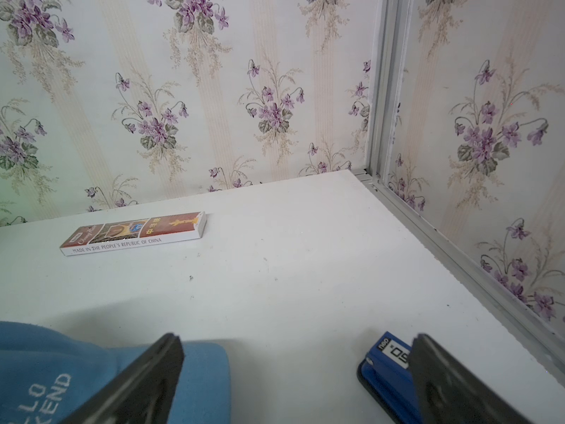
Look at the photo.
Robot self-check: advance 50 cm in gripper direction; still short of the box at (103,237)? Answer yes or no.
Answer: No
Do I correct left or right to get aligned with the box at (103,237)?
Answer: Left
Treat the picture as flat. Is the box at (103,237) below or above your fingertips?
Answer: Above
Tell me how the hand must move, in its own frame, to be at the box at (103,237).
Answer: 27.4 cm to the left, 9.8 cm down, 22.7 cm forward
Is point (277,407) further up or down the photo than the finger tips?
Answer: Down
